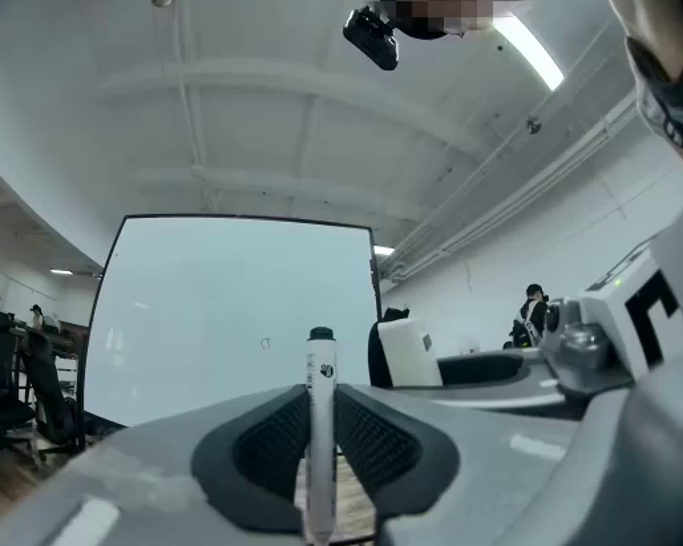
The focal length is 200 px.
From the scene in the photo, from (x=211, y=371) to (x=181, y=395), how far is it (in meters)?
0.158

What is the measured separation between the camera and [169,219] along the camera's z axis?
66.6cm

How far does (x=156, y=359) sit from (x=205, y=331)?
228 millimetres

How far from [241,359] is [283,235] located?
528mm

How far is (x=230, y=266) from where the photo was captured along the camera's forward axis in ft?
2.336

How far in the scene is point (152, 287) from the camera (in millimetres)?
578

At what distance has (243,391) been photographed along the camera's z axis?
1.963ft

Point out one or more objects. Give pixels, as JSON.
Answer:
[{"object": "marker", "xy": [319, 444]}]

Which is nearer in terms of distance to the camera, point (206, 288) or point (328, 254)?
point (206, 288)

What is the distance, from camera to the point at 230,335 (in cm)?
63.7

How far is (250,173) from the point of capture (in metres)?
3.395

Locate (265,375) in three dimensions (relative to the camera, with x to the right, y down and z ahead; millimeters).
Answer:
(-269, 373, 639)

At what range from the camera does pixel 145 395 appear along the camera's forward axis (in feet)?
1.498

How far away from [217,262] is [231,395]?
51.4cm

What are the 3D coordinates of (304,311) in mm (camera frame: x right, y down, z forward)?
(-139, 150, 755)

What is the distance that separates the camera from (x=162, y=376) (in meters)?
0.503
